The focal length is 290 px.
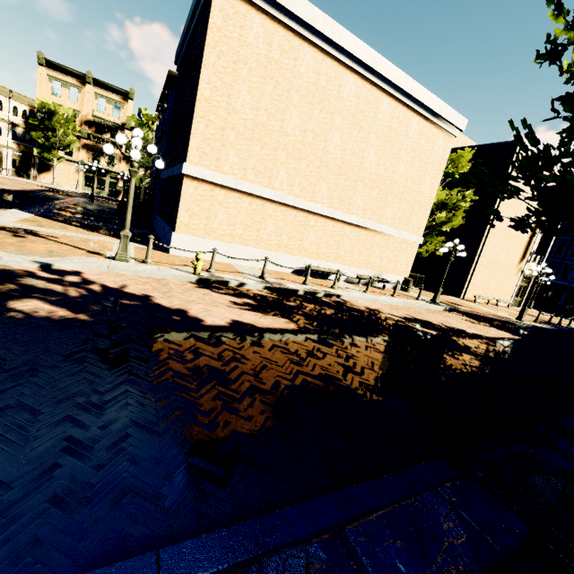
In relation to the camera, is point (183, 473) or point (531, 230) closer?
point (183, 473)

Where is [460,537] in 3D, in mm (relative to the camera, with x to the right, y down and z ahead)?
(1447, 2090, 2393)

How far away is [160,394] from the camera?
3439 millimetres

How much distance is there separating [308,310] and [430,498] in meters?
6.13

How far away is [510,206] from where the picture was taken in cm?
2169

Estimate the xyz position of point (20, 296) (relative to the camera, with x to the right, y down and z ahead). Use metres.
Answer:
(-4.67, 0.16, 5.02)

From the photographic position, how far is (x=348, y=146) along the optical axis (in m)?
13.8

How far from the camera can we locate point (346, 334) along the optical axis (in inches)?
291

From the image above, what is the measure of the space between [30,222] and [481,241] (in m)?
26.6

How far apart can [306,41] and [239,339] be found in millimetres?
12544

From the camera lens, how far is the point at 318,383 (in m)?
4.60

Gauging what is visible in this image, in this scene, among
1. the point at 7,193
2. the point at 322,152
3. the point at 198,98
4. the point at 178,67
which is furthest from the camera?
the point at 7,193

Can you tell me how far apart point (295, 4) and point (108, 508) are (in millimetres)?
15013

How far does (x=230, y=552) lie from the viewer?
1.87m

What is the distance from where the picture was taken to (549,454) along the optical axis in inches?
156

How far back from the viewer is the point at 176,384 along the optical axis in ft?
12.1

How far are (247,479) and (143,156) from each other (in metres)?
8.48

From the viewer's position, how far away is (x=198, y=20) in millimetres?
12031

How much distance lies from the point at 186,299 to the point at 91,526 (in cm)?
535

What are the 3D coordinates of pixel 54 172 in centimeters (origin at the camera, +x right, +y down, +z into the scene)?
(-3059, -1503, 3772)

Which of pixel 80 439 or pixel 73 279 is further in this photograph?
pixel 73 279

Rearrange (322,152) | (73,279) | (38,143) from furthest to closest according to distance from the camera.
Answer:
(38,143) → (322,152) → (73,279)

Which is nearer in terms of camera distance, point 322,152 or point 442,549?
point 442,549
